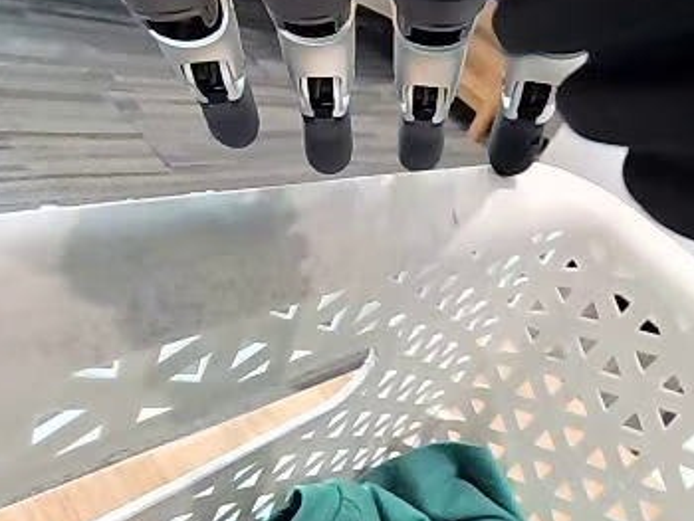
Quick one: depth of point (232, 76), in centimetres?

14.5 centimeters

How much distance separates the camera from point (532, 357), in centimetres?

24.0 centimeters

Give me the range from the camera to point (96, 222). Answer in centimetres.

9.5 centimeters

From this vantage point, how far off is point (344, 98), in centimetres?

16.7 centimeters

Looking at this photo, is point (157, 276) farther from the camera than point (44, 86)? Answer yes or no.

no

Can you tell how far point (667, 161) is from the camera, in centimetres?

6.2 centimeters

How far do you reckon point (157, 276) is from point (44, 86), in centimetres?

106.2 centimeters

